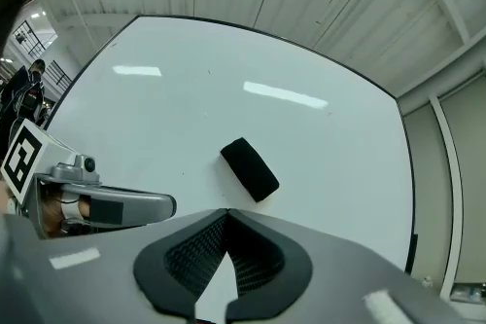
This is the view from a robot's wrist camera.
How about the black felt block eraser seen at (252, 170), does it exceed 0.022 m across?
Options: Yes | No
Answer:
Yes
how big is the black felt block eraser seen at (252, 170) lengthwise
Options: 0.110 m | 0.078 m
Answer:
0.110 m
Which is farther away in this picture, the black felt block eraser seen at (252, 170) or the large white whiteboard seen at (171, 91)?
Options: the large white whiteboard | the black felt block eraser
Answer:
the large white whiteboard
